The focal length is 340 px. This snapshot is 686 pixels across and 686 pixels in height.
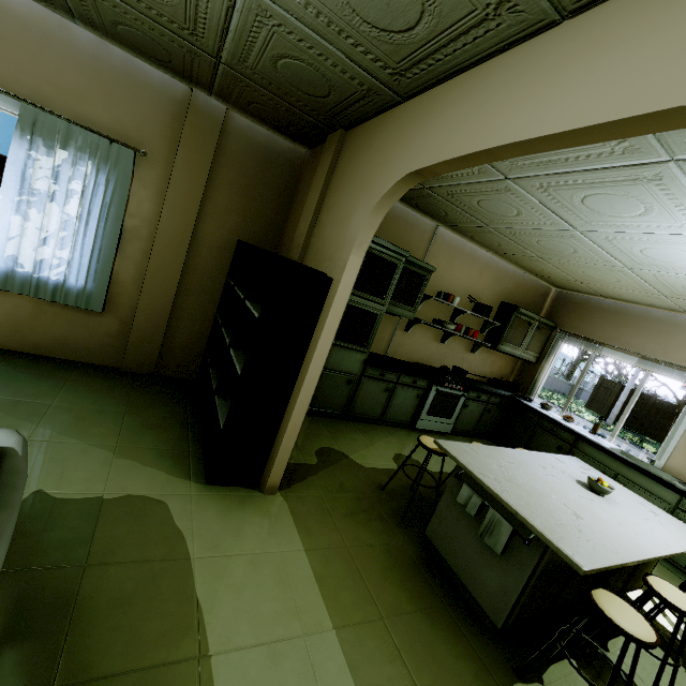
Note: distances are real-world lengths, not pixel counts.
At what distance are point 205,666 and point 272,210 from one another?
11.9ft

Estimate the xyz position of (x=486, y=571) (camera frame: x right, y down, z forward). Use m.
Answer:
(0.90, 1.44, 2.16)

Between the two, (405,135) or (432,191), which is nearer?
(405,135)

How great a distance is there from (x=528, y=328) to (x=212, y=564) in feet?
18.5

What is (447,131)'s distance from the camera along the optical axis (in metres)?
1.65

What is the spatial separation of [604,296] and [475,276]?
6.38 feet

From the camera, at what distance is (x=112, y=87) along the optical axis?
9.53ft

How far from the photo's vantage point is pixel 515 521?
2.08 metres

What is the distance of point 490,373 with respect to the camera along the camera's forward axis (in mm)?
6094

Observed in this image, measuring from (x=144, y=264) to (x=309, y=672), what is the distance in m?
3.46

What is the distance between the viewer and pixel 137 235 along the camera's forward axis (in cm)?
331

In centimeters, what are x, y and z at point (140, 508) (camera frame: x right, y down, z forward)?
(-121, 99, 206)

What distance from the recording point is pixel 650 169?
1.84 meters

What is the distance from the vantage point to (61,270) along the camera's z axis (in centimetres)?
314

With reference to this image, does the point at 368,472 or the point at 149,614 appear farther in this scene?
the point at 368,472

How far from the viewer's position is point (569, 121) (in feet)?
3.65

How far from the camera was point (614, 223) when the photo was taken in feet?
8.61

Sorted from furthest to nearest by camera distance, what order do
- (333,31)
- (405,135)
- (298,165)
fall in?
(298,165) > (405,135) > (333,31)

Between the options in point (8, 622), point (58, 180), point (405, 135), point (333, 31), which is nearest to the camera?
point (8, 622)

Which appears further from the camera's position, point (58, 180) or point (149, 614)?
point (58, 180)

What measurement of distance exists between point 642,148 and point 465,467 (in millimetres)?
2036

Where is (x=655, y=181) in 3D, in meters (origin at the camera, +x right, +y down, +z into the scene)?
(1.75, -0.90, 1.92)

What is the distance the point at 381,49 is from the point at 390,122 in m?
0.49
